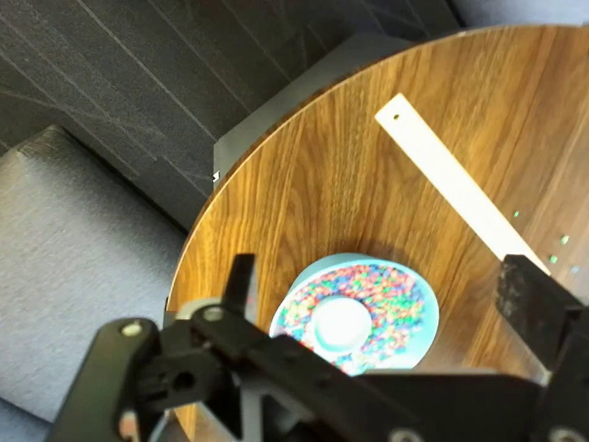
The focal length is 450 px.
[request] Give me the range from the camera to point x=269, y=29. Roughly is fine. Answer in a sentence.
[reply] Looking through the camera, point x=269, y=29 is about 136 centimetres away.
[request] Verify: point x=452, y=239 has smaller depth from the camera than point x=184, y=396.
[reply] nope
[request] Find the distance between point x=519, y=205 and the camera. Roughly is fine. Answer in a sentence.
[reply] Point x=519, y=205 sits 50 centimetres from the camera.
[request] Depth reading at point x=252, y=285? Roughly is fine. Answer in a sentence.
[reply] From the lens, point x=252, y=285 is about 14 centimetres away.
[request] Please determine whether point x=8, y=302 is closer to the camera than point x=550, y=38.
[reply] nope
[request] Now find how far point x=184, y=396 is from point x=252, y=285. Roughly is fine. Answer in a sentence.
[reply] The Euclidean distance from point x=252, y=285 to point x=184, y=396 measures 4 centimetres.
